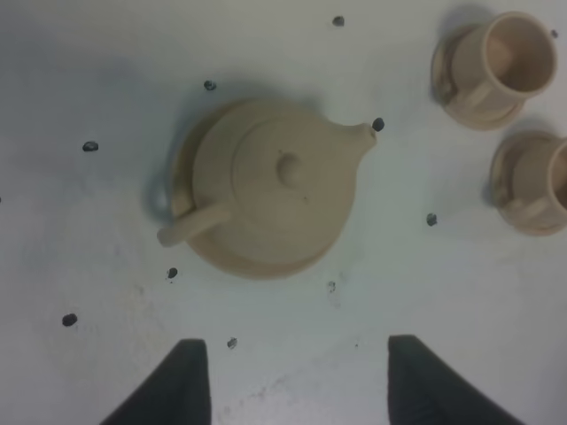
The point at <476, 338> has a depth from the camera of 369 mm.
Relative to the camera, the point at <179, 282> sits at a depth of 319 mm.
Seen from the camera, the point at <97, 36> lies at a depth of 325 mm.
